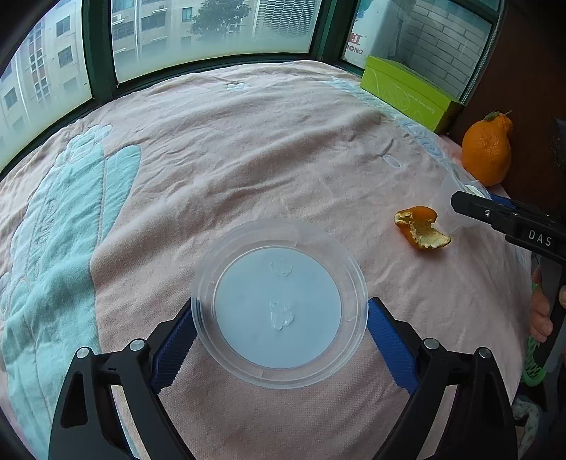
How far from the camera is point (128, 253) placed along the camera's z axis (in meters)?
0.12

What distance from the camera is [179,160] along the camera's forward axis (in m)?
0.17

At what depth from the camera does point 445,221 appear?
18.4 centimetres

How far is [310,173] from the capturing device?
0.602 ft

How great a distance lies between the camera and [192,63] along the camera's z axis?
330mm

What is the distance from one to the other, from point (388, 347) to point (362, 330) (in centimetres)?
3.1

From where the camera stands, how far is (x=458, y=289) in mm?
142

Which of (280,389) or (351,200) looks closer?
(280,389)

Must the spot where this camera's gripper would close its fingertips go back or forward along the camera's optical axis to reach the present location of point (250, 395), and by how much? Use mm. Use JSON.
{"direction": "back", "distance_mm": 38}

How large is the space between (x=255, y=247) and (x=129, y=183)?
0.13 m

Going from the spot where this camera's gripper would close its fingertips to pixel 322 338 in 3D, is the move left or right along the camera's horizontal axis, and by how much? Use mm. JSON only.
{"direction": "right", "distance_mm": 23}

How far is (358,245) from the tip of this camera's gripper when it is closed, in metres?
0.07

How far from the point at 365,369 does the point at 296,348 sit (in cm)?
4.5

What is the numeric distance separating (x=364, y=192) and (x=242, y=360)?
6.42 inches

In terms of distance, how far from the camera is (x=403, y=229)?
0.16 meters

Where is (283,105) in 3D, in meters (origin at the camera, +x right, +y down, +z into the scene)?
(0.002, -0.185, 0.256)

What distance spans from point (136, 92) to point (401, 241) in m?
0.46

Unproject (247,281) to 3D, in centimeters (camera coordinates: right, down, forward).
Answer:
(-2.1, 2.4, 12.5)

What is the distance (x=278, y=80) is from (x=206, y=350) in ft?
1.35

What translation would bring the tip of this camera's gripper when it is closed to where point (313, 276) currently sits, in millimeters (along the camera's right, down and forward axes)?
(19, -13, 2)

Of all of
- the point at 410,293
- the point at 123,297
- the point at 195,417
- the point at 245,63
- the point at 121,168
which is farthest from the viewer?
the point at 245,63

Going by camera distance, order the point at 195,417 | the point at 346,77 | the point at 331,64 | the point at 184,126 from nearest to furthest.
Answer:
the point at 195,417
the point at 184,126
the point at 346,77
the point at 331,64

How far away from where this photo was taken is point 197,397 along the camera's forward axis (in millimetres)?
87

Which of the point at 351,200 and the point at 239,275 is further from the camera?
the point at 351,200

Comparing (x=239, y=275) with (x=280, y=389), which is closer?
(x=280, y=389)

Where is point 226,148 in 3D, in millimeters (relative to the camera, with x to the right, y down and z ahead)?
(-53, -87, 188)

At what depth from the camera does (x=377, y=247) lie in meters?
0.15
